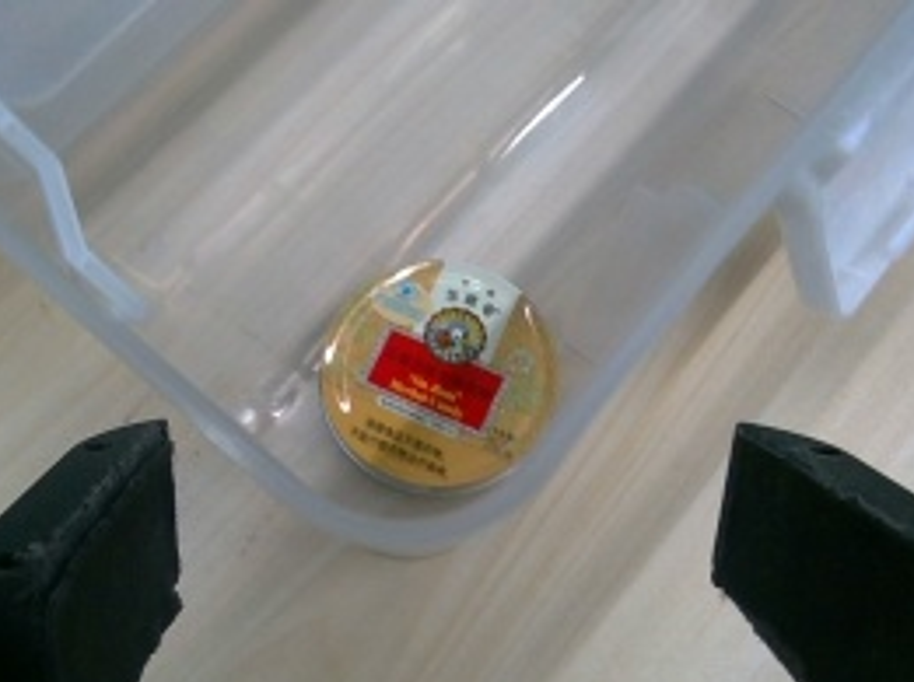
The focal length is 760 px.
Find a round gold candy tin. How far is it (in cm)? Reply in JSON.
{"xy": [439, 354], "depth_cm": 22.3}
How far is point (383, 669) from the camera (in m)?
0.23
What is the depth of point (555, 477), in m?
0.24
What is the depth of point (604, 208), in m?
0.26
